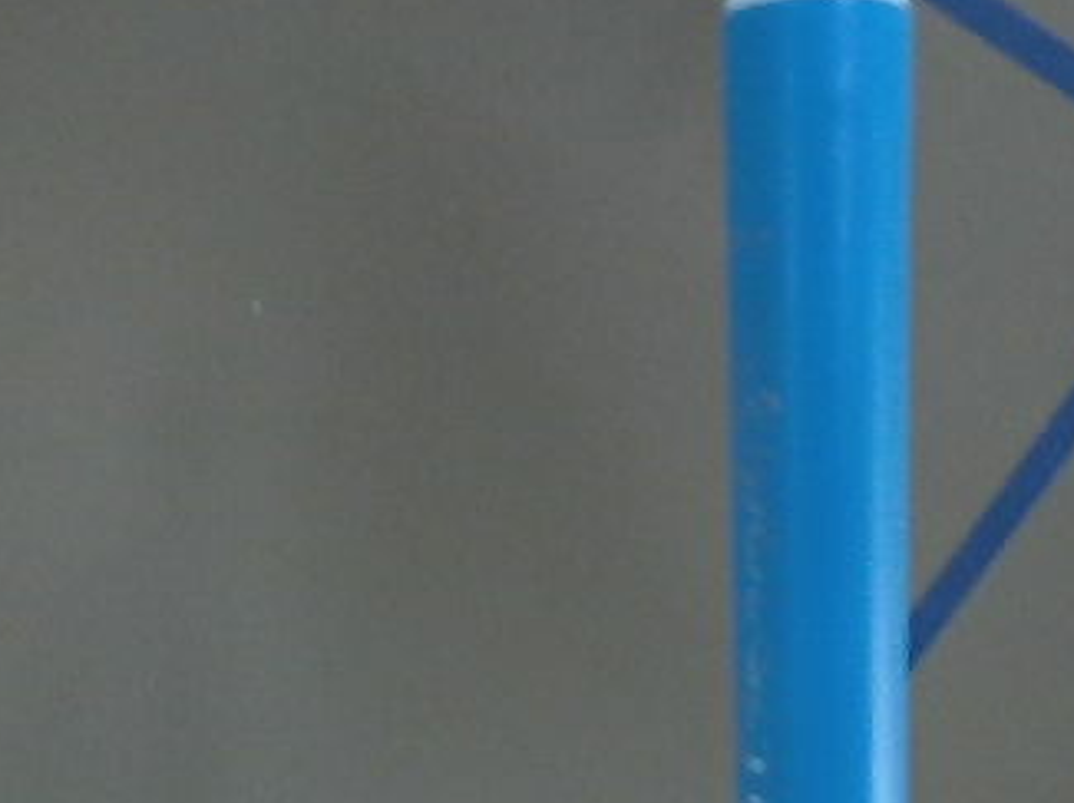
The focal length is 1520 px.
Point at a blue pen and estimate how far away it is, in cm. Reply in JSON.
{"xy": [814, 18], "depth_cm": 11.6}
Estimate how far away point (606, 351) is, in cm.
37.2
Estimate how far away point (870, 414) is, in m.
0.123
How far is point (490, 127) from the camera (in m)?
0.357
